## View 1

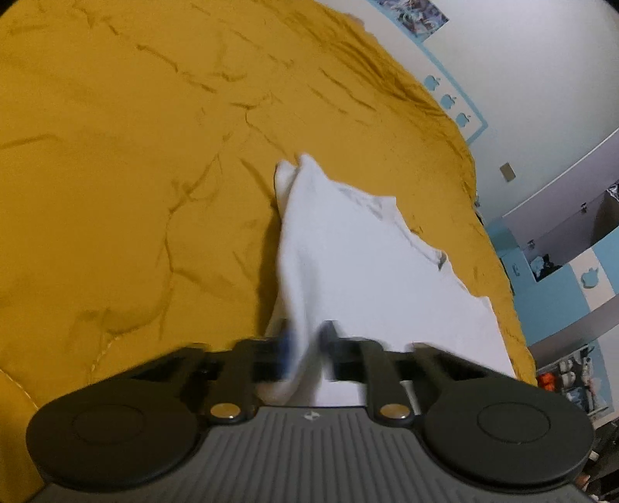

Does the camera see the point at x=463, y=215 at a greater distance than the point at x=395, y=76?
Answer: no
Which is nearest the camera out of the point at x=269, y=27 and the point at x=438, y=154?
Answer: the point at x=269, y=27
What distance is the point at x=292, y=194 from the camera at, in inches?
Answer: 9.5 inches
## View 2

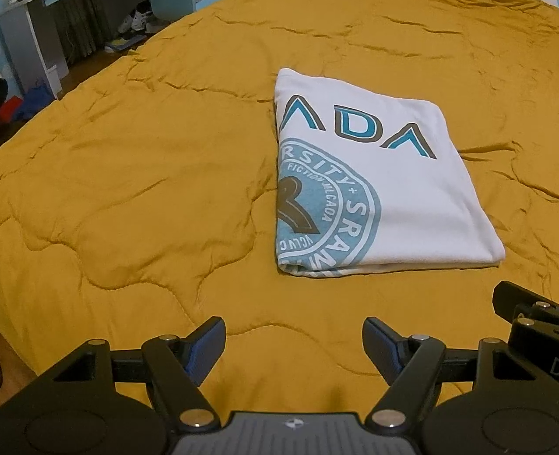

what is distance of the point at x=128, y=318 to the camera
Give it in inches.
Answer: 9.8 inches
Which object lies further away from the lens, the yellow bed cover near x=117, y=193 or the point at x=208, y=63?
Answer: the point at x=208, y=63
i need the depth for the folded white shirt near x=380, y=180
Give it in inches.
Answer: 13.9 inches
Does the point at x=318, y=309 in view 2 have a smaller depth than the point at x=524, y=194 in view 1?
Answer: yes
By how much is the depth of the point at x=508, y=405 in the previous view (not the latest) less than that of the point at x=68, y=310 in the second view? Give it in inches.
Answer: 7.7 inches
